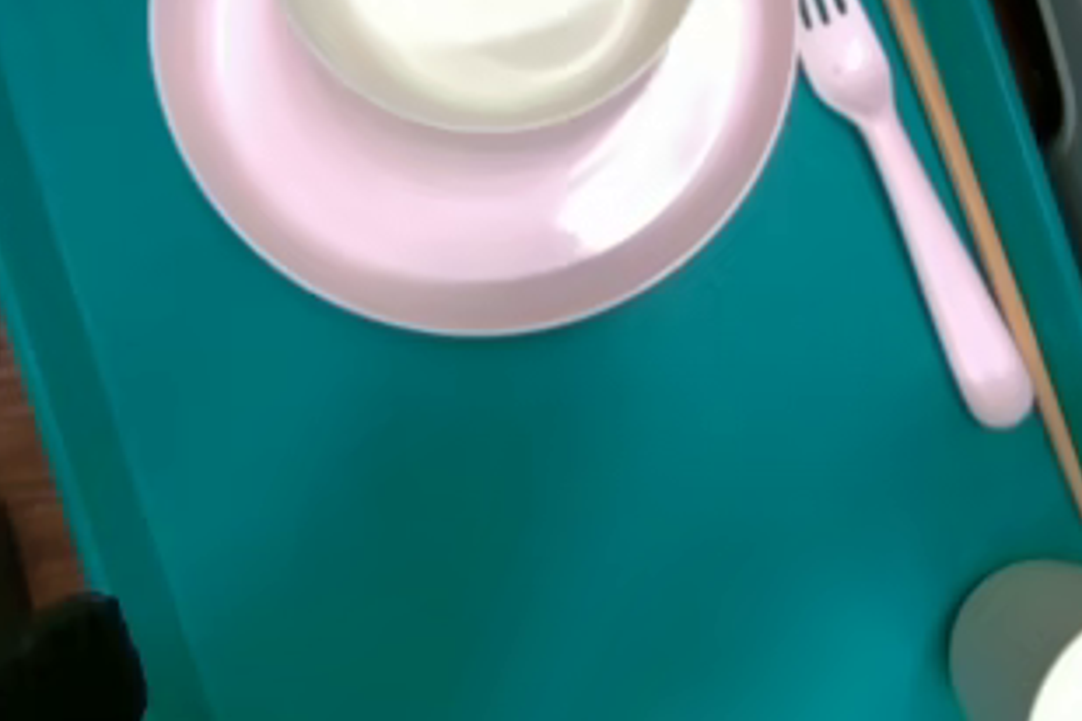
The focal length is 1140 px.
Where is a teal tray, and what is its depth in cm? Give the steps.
Location: (544, 579)
Edge pixels: (42, 438), (1029, 132)
Span in pixels = sqrt((1029 - 42)^2 + (438 - 132)^2) = 1033 px
Actual span: about 30.2 cm
Depth = focal length * actual span / span in pixels = 1140 * 30.2 / 1033 = 33.3 cm
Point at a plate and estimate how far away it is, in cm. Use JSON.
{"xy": [456, 232], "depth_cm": 34.0}
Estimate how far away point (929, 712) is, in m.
0.351
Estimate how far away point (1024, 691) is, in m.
0.280
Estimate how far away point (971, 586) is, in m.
0.354
